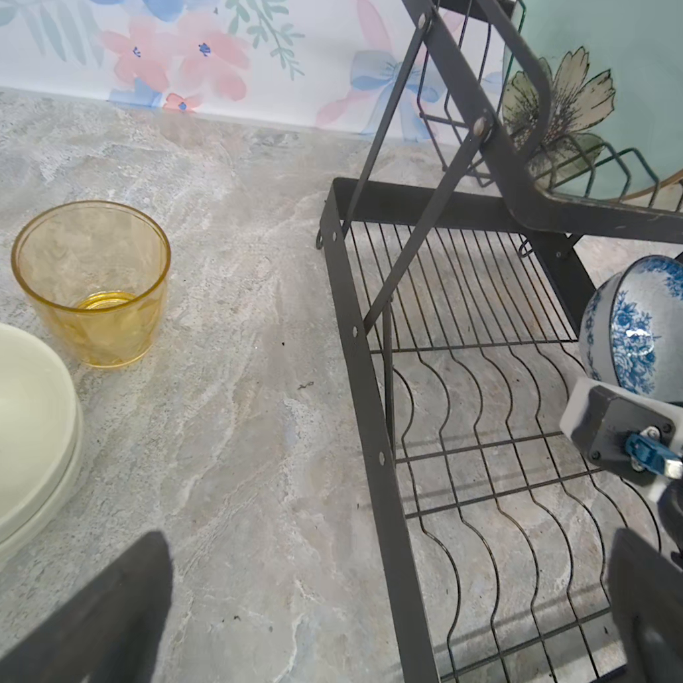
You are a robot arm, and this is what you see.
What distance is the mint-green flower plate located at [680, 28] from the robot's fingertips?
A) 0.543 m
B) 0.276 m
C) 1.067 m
B) 0.276 m
